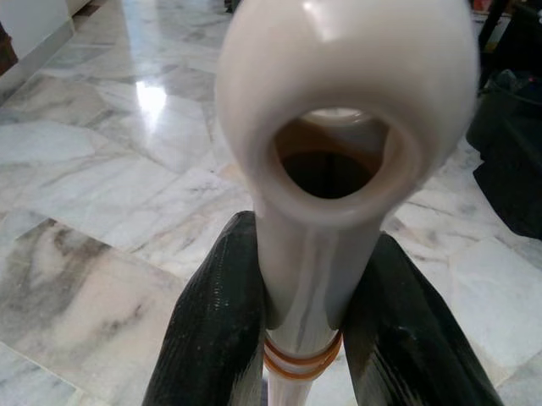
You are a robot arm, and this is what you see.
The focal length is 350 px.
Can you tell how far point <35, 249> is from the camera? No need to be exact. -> I'd say 89 centimeters.
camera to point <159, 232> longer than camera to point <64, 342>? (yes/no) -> Yes.
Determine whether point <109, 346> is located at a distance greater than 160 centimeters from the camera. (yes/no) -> No.
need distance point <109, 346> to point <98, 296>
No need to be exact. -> Roughly 13 centimeters in a straight line.
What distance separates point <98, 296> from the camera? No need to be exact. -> It's about 82 centimeters away.
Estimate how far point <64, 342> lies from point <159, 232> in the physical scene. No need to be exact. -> It's about 34 centimeters.
